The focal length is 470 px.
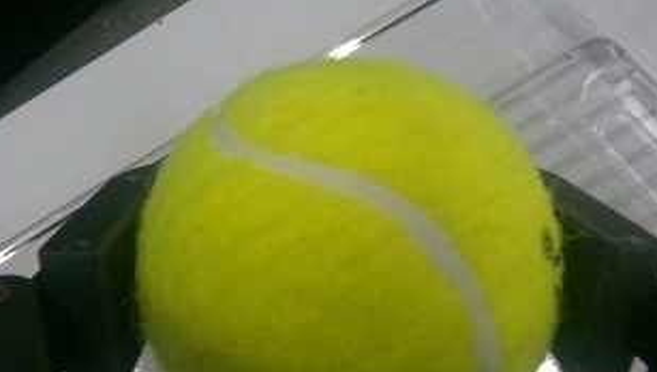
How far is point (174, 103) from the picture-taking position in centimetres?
21.3

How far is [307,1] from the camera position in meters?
0.223

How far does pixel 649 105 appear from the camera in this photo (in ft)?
0.572

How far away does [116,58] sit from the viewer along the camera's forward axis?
0.230 m

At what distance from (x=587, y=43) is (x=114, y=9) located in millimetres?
1244

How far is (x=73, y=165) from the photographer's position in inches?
8.26

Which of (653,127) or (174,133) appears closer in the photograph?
(653,127)

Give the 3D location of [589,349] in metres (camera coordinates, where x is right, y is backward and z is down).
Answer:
(0.042, -0.077, 0.027)

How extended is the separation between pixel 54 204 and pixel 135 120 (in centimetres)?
5.3

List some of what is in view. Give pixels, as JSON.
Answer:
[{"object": "tennis ball", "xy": [345, 268]}]

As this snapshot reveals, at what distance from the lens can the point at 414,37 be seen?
202mm

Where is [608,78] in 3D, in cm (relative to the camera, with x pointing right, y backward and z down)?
(10.4, -18.1, -4.0)

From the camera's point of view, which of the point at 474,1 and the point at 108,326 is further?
the point at 474,1

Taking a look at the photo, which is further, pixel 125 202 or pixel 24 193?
pixel 24 193

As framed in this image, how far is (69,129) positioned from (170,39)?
0.217 ft

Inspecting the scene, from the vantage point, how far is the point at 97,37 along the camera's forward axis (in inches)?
45.02

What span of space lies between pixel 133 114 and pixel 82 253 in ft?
0.543

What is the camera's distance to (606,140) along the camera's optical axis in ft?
0.566
